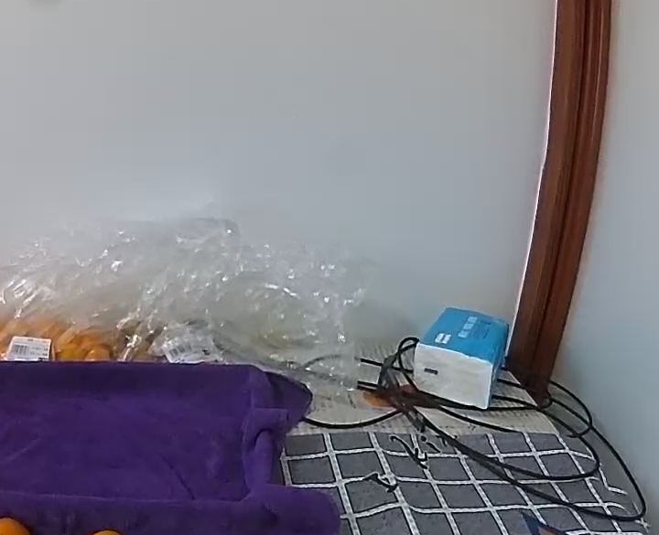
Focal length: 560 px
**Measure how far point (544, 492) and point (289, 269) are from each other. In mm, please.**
Roughly 334 millimeters

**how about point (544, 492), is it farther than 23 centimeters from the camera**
Yes

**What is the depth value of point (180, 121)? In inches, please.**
Roughly 24.3 inches

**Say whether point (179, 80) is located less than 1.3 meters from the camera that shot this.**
Yes

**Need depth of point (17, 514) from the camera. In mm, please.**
Roughly 315 millimeters

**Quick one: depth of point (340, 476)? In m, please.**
Roughly 0.437 meters

